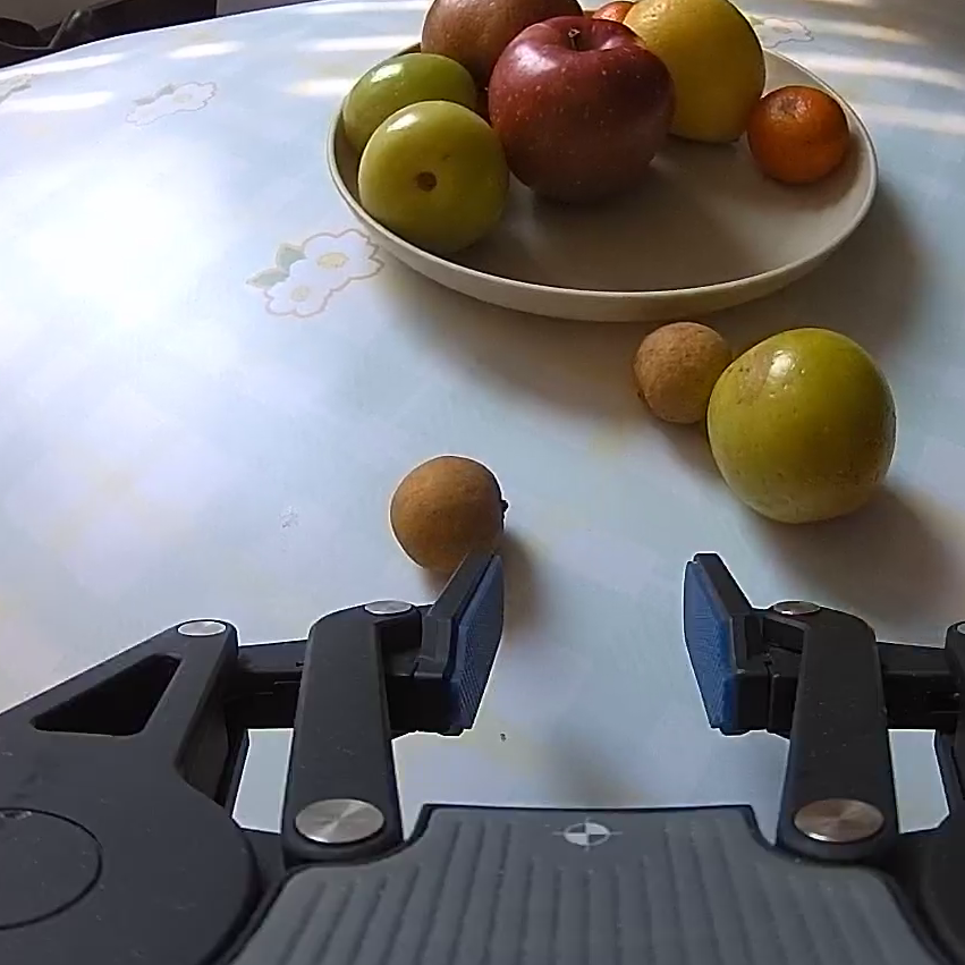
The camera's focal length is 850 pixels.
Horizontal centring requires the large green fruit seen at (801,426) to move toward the left.
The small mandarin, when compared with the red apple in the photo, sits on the right.
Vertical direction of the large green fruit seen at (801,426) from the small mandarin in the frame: down
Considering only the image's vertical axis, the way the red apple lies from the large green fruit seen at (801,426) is up.
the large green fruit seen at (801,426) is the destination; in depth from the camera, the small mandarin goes closer
